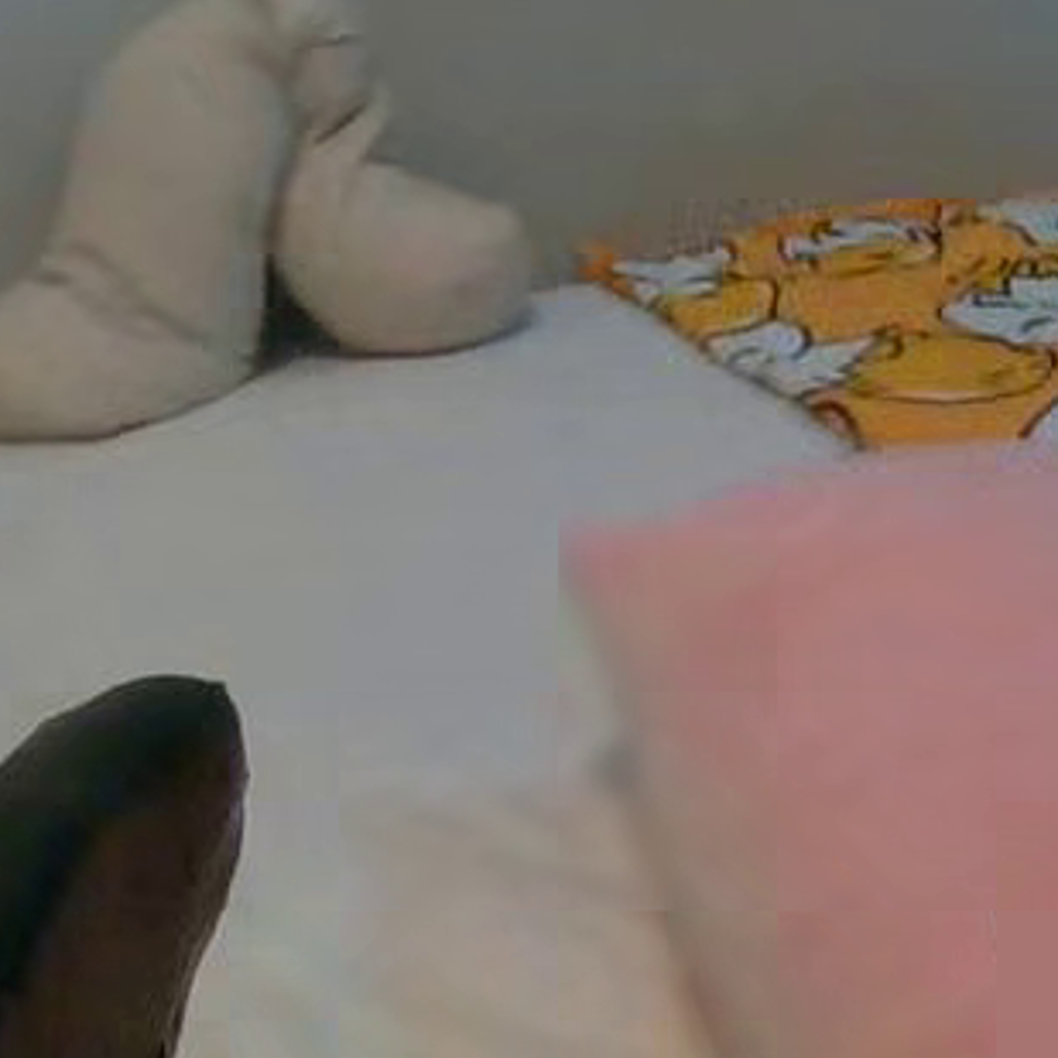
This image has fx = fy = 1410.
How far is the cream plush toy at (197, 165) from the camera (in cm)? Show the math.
Real size ≈ 26.4 cm
Edge pixels: (161, 19), (249, 371)
Size in the image = √((249 − 161)² + (371 − 19)²) = 363 px
Depth = focal length × real size / size in the image = 1410 × 26.4 / 363 = 102.5 cm
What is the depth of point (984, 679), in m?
0.301
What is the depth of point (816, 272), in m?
1.132
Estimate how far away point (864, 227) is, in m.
1.245
